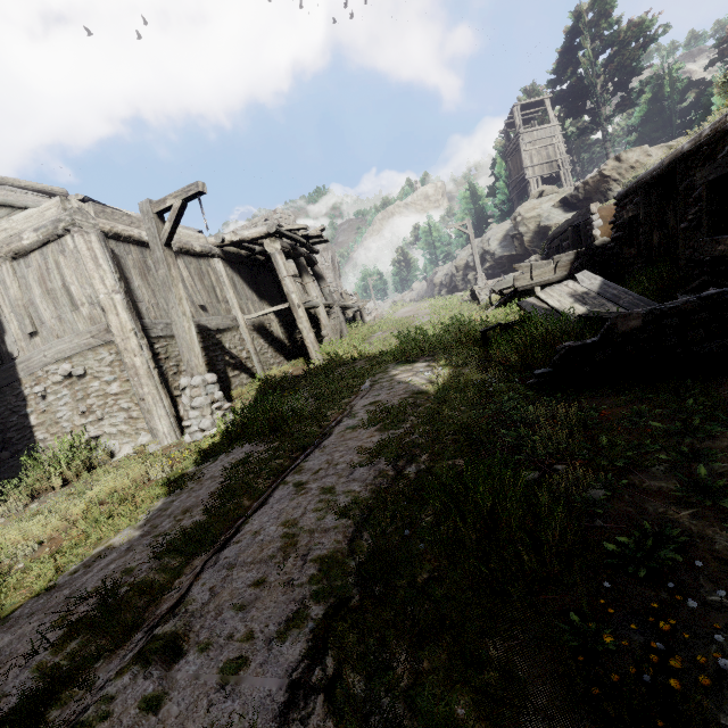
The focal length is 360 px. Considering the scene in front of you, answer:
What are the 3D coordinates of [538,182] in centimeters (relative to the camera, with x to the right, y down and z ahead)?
(1418, -1474, 2956)

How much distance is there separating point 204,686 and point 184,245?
11.4 m

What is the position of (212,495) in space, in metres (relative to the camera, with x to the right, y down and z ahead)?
(-1.77, 1.53, 4.25)

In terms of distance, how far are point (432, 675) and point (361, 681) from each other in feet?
1.11

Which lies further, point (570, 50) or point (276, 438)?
point (570, 50)

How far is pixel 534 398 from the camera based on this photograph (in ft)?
15.1

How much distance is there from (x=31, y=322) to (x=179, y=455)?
5081 millimetres

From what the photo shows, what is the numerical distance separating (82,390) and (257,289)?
7.88m

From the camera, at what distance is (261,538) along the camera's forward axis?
3117 millimetres

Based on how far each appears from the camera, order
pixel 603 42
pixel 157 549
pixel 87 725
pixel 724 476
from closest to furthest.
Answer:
pixel 87 725 < pixel 724 476 < pixel 157 549 < pixel 603 42

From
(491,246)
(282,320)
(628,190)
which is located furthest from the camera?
(491,246)

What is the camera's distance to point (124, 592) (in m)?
2.88

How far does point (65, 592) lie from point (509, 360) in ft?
19.5

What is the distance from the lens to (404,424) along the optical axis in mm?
4645

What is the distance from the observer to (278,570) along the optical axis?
2.62 meters

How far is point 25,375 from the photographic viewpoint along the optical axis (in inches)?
325

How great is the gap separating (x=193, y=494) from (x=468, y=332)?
691 cm

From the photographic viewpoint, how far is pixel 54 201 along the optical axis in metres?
7.79

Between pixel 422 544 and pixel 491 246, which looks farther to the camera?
pixel 491 246

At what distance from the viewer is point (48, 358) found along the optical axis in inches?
318

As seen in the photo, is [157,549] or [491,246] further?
[491,246]

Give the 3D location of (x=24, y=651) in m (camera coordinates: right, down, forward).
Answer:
(-2.37, 2.00, 2.54)

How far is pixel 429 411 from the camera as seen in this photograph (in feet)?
15.7
